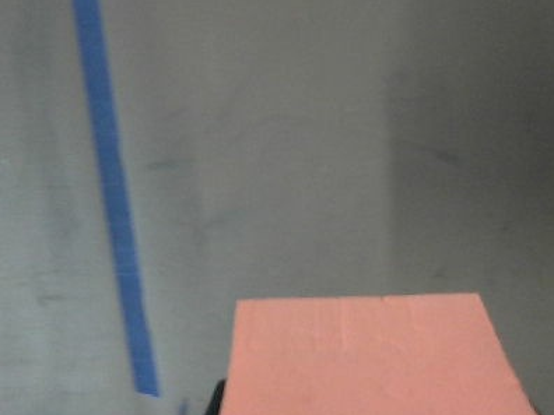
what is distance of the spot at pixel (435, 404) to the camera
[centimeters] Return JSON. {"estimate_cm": 12.4}
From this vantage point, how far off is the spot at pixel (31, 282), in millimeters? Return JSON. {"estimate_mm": 267}
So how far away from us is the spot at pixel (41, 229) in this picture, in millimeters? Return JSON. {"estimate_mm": 261}
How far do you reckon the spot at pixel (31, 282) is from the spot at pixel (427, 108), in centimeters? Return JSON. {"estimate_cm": 17.1}
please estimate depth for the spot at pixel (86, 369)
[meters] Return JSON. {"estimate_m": 0.276}
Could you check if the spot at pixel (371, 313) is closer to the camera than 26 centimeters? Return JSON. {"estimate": true}
